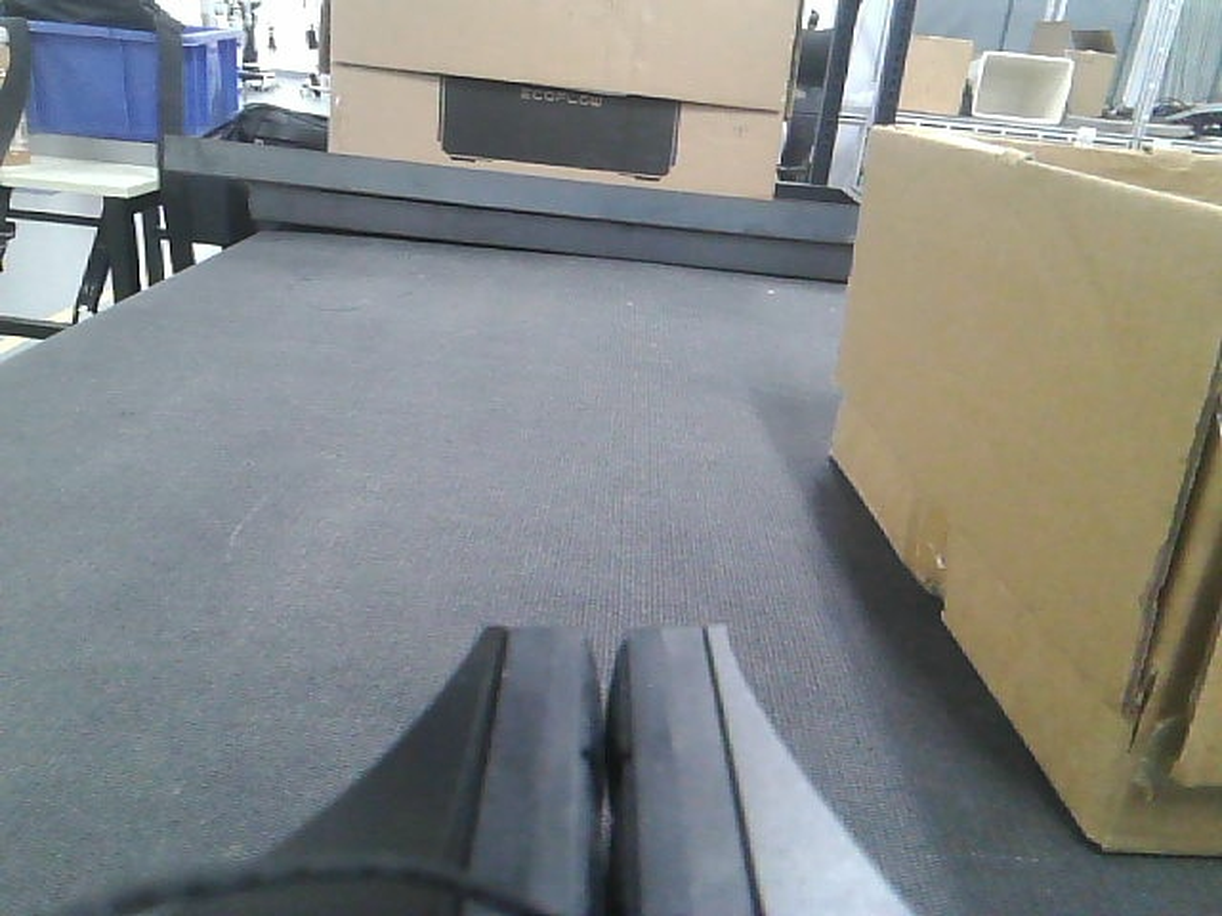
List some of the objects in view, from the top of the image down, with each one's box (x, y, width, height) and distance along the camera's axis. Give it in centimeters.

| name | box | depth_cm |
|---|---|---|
| brown cardboard box | [332, 0, 470, 111] | 92.3 |
| blue plastic bin | [29, 21, 212, 120] | 134.7 |
| brown cardboard box | [330, 65, 453, 133] | 93.4 |
| brown cardboard box | [832, 130, 390, 725] | 32.7 |

